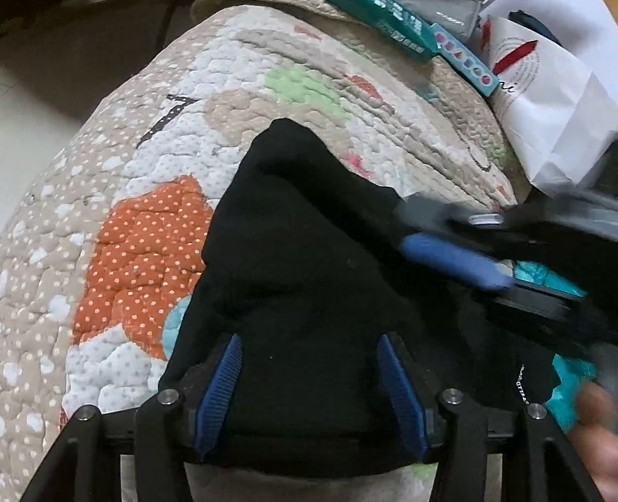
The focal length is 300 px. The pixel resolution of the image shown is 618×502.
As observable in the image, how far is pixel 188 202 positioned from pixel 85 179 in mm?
71

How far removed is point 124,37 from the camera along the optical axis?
2.061 feet

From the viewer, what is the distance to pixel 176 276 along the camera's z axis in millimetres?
129

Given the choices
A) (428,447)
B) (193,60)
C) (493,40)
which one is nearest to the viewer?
(428,447)

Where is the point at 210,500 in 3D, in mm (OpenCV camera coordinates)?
(-41, 103, 87)

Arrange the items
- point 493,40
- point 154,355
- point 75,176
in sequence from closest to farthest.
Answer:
1. point 154,355
2. point 75,176
3. point 493,40

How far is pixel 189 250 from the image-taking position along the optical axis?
137mm

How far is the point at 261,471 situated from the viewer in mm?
104

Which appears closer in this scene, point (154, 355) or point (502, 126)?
point (154, 355)

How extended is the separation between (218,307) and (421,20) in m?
0.67

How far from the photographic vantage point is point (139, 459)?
47 mm

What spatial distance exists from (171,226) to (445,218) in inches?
5.08

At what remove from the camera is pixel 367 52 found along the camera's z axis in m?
0.46

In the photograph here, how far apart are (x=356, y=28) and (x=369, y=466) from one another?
0.60 meters

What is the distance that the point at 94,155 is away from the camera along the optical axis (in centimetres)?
14.7

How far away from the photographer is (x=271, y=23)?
1.028ft

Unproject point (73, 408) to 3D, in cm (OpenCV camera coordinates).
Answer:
(-9.6, 6.3, 8.0)

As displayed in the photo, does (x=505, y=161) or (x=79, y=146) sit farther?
(x=505, y=161)

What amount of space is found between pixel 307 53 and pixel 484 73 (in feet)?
1.63

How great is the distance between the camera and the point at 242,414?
0.10 metres

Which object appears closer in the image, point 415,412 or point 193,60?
point 415,412

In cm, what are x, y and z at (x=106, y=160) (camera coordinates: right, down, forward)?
(-12.3, -5.6, 14.7)

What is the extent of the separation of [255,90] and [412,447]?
0.832ft
